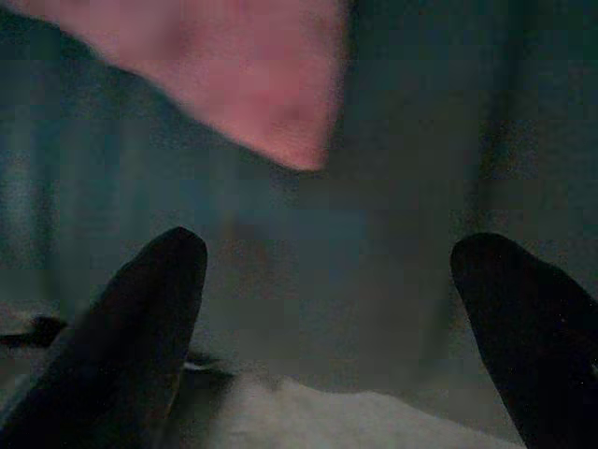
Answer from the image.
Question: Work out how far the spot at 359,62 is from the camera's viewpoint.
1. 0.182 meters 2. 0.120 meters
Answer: 2.

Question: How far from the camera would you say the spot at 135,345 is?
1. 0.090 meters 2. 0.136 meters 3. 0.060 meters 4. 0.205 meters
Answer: 3.

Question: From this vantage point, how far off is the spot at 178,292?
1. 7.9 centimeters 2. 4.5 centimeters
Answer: 1.

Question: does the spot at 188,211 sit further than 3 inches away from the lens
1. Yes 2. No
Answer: 1.

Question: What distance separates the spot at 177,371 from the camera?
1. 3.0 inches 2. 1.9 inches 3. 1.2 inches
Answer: 1.

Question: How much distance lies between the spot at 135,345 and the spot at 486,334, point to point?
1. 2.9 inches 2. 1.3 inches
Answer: 1.

